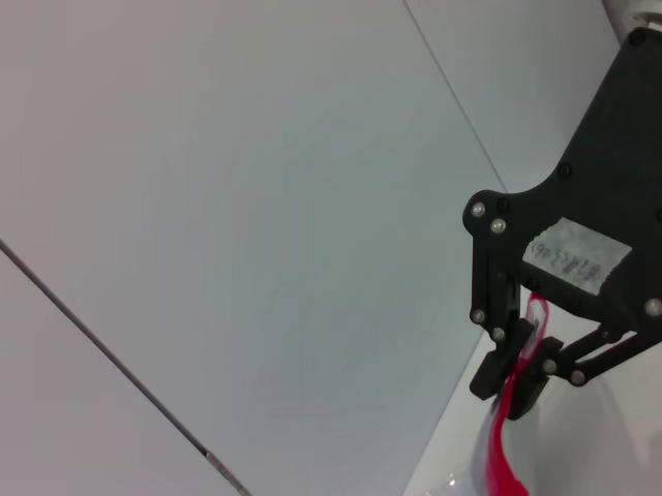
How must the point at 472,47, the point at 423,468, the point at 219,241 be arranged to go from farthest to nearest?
the point at 472,47
the point at 423,468
the point at 219,241

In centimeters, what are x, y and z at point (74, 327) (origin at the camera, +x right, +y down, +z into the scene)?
(-13.4, 4.1, 34.1)

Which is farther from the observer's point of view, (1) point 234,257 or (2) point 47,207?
(1) point 234,257

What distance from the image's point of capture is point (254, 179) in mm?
426

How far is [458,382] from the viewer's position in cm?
55.3

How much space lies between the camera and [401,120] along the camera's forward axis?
533 mm

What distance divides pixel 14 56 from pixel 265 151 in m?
0.162

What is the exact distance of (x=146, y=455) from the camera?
36.0 cm

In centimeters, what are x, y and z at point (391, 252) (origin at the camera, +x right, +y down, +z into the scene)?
(5.5, 0.2, 51.2)

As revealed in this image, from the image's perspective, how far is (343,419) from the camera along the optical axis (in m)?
0.463

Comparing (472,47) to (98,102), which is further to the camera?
(472,47)

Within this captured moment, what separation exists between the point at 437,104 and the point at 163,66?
0.268 metres

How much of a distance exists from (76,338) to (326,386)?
0.184 m

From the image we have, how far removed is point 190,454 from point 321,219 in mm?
185

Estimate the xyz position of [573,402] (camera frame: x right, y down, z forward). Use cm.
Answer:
(17.8, 10.9, 45.5)

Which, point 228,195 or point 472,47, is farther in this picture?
point 472,47

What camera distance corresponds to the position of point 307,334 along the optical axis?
1.468ft

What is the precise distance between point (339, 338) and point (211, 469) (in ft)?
0.435

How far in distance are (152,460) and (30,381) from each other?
0.083 m

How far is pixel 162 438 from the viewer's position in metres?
0.367

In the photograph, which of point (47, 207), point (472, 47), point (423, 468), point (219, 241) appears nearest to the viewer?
point (47, 207)

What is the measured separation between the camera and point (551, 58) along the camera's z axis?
69.8 cm

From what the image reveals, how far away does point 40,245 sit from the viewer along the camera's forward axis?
0.332 m
